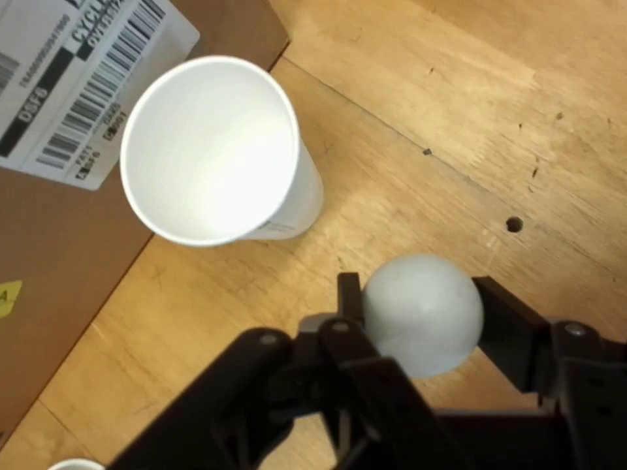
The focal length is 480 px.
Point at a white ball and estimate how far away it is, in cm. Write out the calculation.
Location: (423, 305)
Edges: (373, 273), (470, 351)
Apparent size = √((470 - 373)² + (351 - 273)²) = 124 px
Actual size ≈ 3.8 cm
Distance from the camera = focal length × actual size / apparent size = 480 × 3.8 / 124 = 14.7 cm
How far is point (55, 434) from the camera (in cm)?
34.4
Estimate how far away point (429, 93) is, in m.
0.307
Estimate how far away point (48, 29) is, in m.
0.181
